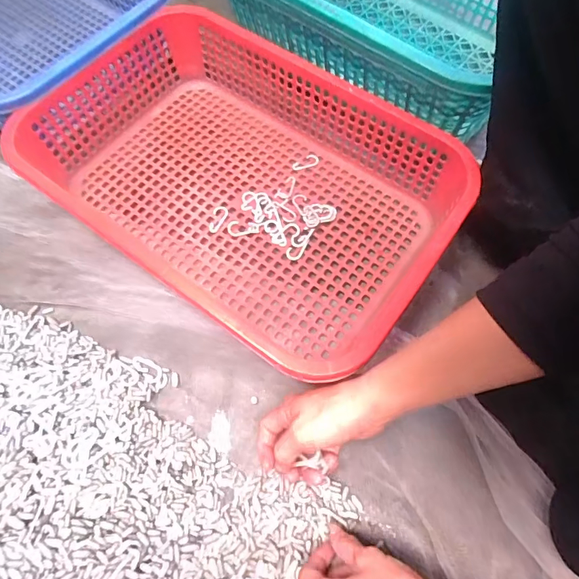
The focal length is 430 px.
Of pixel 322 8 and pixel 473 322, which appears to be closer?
pixel 473 322

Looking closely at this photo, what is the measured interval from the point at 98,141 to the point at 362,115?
0.341 m

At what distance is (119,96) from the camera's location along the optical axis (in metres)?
0.553

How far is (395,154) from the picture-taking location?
49.5cm

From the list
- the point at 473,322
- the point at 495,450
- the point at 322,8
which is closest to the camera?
the point at 473,322

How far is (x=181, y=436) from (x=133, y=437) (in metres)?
0.045

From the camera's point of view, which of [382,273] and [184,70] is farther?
[184,70]

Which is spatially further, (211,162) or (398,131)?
(211,162)

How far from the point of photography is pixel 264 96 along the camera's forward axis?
0.560 meters

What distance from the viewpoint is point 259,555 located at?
0.392 meters

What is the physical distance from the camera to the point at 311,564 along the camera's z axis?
0.362 metres

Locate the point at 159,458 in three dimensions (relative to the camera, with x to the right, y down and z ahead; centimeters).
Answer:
(-12.5, 16.1, 42.3)

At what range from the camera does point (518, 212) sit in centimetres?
38.3

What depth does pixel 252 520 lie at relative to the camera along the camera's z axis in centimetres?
40.7

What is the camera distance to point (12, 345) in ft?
1.496

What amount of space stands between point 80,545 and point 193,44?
57.0 cm

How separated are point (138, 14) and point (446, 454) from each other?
0.594 meters

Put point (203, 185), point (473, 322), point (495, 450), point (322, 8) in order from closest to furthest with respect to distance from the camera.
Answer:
point (473, 322) < point (495, 450) < point (322, 8) < point (203, 185)

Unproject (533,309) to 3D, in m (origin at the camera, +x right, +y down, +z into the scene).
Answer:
(0.164, 0.013, 0.282)

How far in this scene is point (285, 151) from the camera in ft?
1.848

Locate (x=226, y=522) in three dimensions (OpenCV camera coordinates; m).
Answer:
(-0.058, 0.215, 0.409)

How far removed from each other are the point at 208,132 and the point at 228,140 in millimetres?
32

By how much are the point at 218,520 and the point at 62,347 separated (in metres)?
0.238
